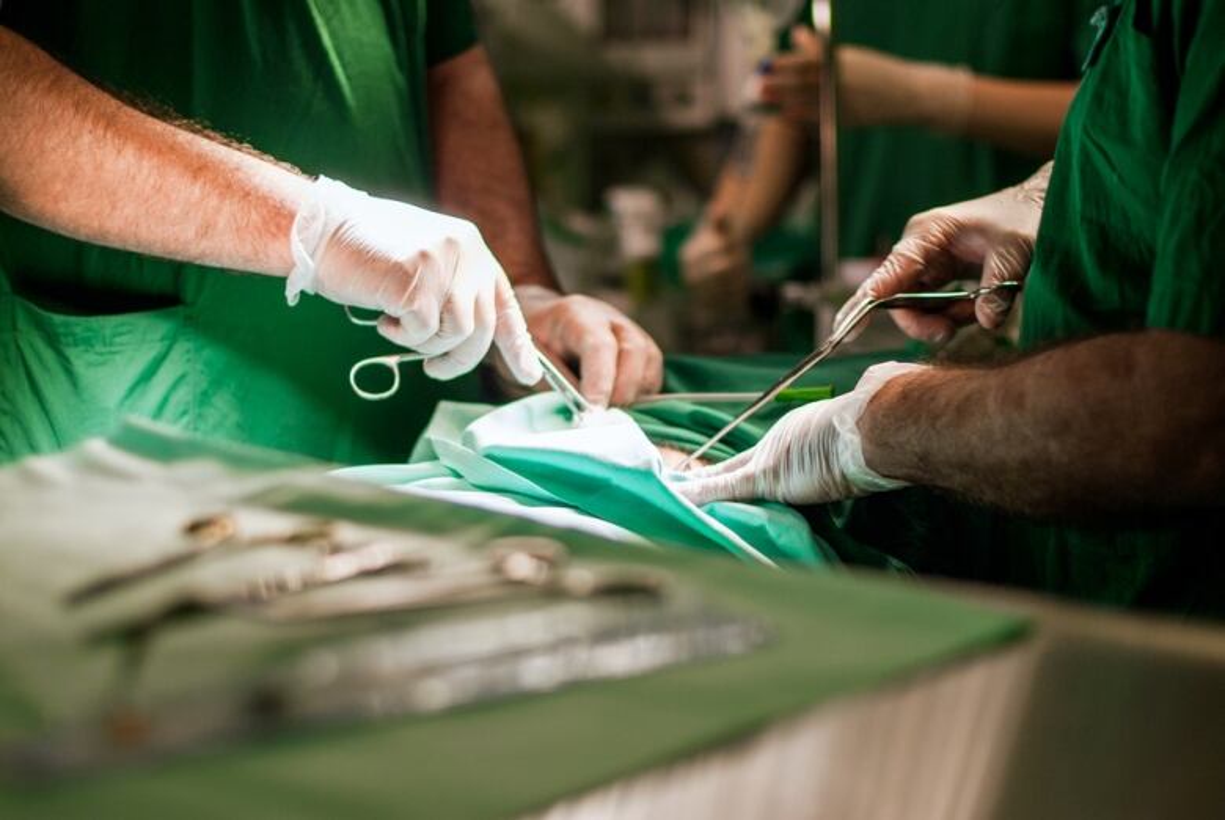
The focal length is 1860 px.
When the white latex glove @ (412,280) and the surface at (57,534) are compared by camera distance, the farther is the white latex glove @ (412,280).
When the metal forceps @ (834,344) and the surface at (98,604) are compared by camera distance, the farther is the metal forceps @ (834,344).
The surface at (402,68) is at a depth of 121.9 cm.
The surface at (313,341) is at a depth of 116.8 cm.
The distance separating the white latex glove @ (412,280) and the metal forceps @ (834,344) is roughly 26.2 cm.
